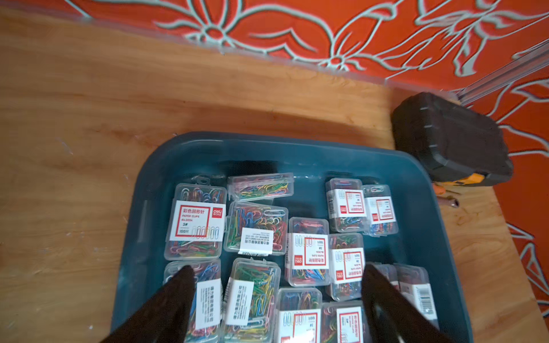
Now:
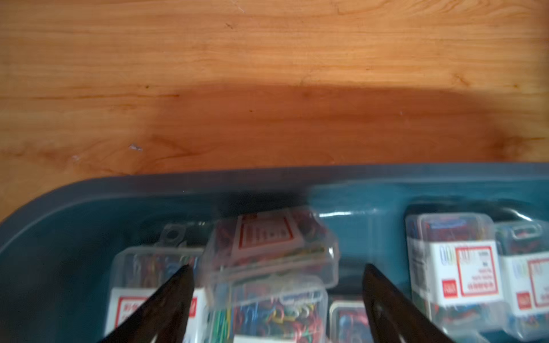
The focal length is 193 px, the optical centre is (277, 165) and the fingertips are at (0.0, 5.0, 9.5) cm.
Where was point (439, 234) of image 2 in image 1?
[339, 187]
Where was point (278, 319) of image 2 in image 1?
[263, 223]
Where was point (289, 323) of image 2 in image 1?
[269, 225]
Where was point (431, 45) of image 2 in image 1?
[336, 101]
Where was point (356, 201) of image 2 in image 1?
[301, 171]
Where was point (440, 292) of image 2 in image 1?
[339, 211]
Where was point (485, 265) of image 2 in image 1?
[358, 200]
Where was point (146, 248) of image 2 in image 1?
[191, 184]
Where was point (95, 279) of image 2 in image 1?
[160, 199]
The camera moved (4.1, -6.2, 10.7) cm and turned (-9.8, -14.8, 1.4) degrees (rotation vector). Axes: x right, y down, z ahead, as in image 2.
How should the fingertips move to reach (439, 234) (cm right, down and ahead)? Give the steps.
Same point in image 1: (339, 187)
Lens distortion: small
With the camera's turn undone = (339, 187) rotated by (9.8, 14.8, -1.4) degrees = (400, 152)
Shift in y = 152 - 234 = -82 px
Pixels from centre = 152 - 165 = -13 px
Depth = (focal length * move down - pixels from centre * move ahead) / shift = (193 * (-6.2) - (-13) * 10.7) / (-82) = (-1196.6 - (-139.1)) / (-82) = -1057.5 / (-82) = 12.9 cm
Right of the camera ≈ 10.9 cm
Down from the camera ≈ 4.3 cm
From the fingertips = (right, down, depth) - fingertips = (10.9, 4.3, 12.9) - (0.0, 5.0, 9.5) = (10.9, -0.7, 3.4) cm
If I closed now, would that point be between the fingertips? no
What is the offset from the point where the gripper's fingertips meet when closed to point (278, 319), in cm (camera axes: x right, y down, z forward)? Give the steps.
Same point in image 1: (263, 223)
Lens distortion: small
With the camera's turn undone = (263, 223) rotated by (9.8, 14.8, -1.4) degrees = (314, 189)
Shift in y = 189 - 319 = -130 px
Pixels from centre = 189 - 165 = 24 px
Depth = (focal length * move down - pixels from centre * move ahead) / shift = (193 * (-6.2) - 24 * 10.7) / (-130) = (-1196.6 - 256.8) / (-130) = -1453.4 / (-130) = 11.2 cm
Right of the camera ≈ 0.0 cm
Down from the camera ≈ 8.4 cm
From the fingertips = (right, down, depth) - fingertips = (0.0, 8.4, 11.2) - (0.0, 5.0, 9.5) = (0.0, 3.4, 1.7) cm
If I closed now, would that point be between the fingertips? no
